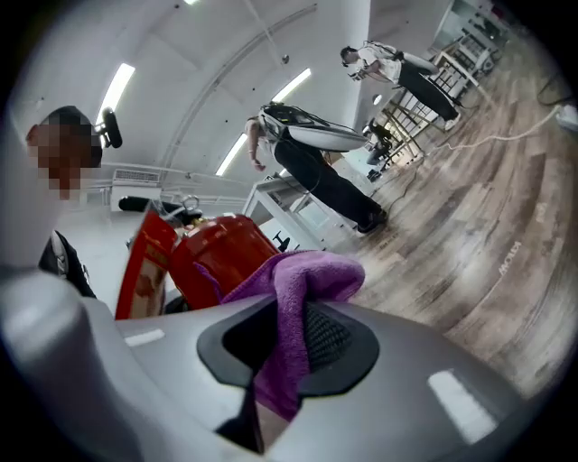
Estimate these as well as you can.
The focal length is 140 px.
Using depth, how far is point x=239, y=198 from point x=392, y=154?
463 cm.

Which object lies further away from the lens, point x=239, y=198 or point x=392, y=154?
Point x=239, y=198.

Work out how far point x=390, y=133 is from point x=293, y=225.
371 cm.

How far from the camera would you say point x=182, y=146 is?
228 cm.

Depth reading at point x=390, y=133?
254 cm.

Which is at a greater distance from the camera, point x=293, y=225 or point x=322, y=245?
Point x=322, y=245.

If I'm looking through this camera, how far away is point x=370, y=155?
295 cm.

